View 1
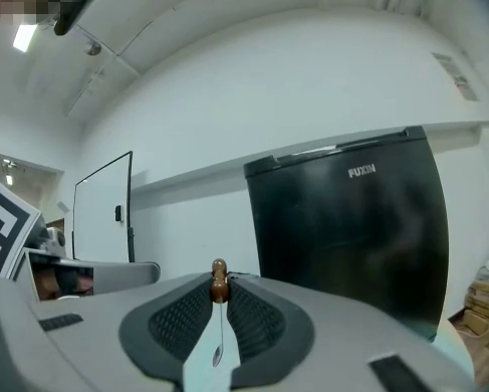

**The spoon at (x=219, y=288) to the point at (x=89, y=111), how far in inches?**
123.9 inches.

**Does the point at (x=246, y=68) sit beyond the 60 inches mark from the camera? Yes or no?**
No.

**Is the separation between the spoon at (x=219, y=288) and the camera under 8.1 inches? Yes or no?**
Yes.

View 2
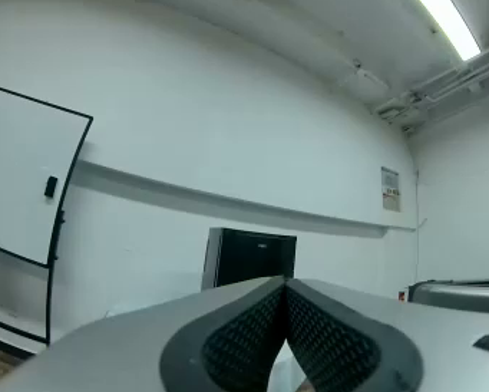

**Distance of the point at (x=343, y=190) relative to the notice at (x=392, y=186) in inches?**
36.9 inches.

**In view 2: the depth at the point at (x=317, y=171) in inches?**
75.0 inches.

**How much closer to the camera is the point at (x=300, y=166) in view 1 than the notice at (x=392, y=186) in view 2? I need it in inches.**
81.2 inches.

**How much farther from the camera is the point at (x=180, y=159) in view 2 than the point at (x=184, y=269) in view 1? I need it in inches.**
20.5 inches.

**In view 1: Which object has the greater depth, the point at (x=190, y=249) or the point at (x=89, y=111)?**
The point at (x=89, y=111).

